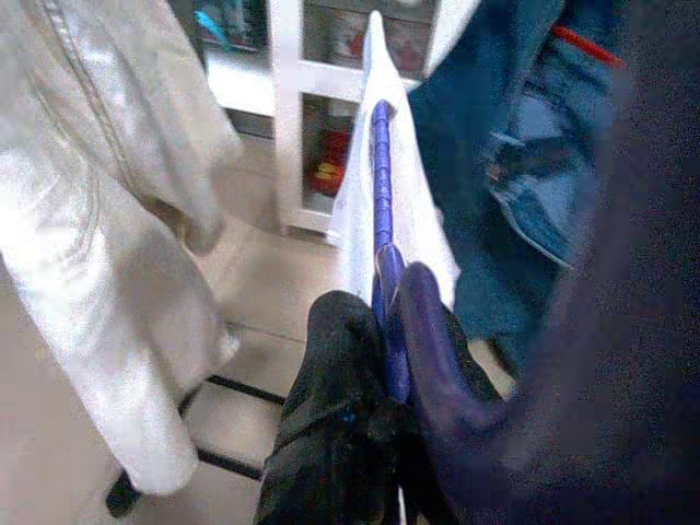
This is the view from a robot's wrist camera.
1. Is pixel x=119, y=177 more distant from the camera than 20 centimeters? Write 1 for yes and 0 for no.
1
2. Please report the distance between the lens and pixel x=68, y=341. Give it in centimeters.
31.6 centimeters.
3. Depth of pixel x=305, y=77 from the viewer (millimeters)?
848 millimeters.
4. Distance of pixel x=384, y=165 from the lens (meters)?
0.137 meters.
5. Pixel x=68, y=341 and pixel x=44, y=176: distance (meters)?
0.117 meters.
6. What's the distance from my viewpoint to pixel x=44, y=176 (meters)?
0.283 meters.
